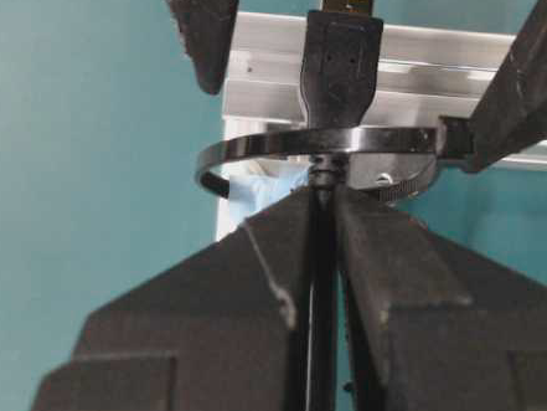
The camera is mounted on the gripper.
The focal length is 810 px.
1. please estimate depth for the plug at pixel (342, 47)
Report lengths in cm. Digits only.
15.5
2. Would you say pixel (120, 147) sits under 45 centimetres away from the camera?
yes
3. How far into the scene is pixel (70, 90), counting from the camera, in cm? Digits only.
23.2
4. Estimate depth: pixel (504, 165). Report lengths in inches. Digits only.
8.9
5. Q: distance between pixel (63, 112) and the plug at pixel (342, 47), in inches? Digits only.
4.1
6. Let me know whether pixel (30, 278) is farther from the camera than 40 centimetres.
no
